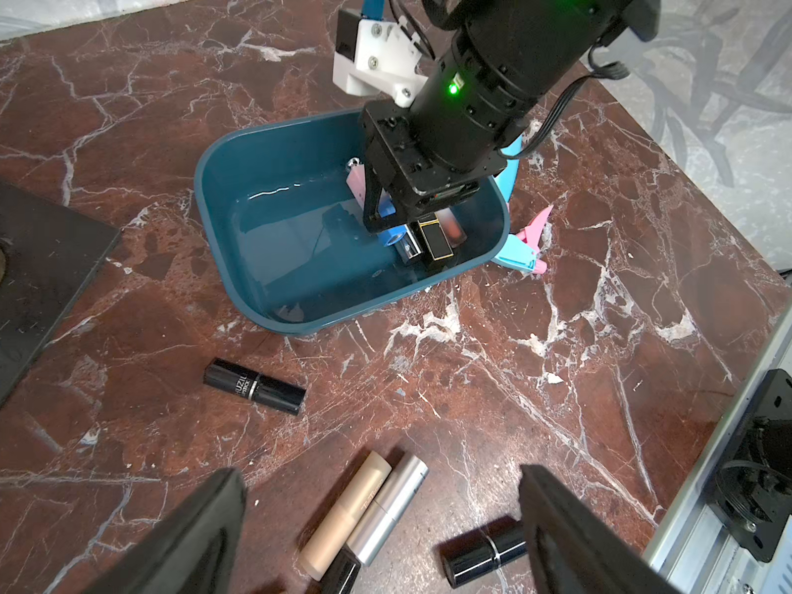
**how far is the black lipstick from the camera along each axis (x forward, y right, z down)? give three numbers in cm.**
[24.9, 7.7, 18.5]

